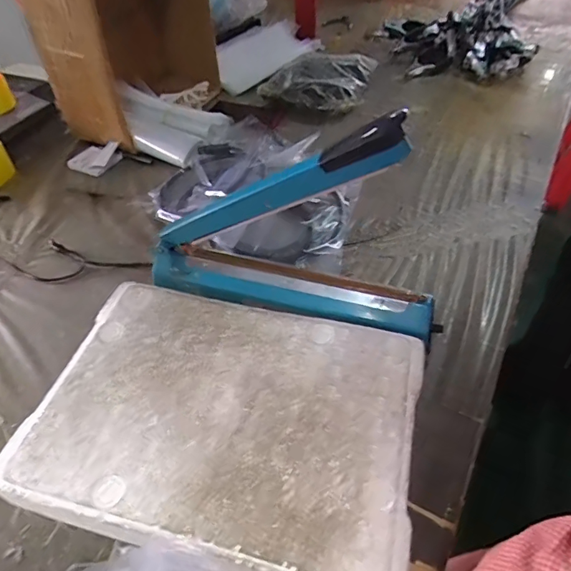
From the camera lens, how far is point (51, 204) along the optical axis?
848mm

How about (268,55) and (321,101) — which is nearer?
(321,101)

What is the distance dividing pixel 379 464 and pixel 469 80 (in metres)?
1.107

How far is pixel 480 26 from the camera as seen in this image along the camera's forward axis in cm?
133.5

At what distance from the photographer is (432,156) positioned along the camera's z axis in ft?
3.300

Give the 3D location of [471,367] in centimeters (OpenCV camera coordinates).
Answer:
(25.0, 11.0, 62.0)

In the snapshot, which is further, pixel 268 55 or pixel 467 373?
pixel 268 55

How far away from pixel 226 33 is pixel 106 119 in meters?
0.603

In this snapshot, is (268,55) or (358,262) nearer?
(358,262)

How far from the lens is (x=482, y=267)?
0.729 m

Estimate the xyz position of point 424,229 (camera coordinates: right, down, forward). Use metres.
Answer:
(0.239, -0.097, 0.796)

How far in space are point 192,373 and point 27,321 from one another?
0.993ft

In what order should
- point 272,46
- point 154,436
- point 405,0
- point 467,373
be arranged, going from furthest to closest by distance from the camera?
point 405,0 > point 272,46 > point 467,373 > point 154,436

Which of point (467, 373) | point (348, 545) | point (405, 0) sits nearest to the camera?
point (348, 545)

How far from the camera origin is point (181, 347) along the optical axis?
55.8cm

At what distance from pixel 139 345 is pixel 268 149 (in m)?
0.510

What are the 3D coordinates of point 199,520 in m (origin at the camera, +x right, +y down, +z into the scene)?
(-0.079, 0.214, 0.422)

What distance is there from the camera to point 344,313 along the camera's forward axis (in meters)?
0.589

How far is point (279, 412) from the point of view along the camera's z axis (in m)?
0.497

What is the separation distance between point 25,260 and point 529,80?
1.256 m

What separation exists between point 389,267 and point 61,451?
0.513 metres

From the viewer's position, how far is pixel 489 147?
1.012m

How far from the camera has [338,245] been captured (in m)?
0.757
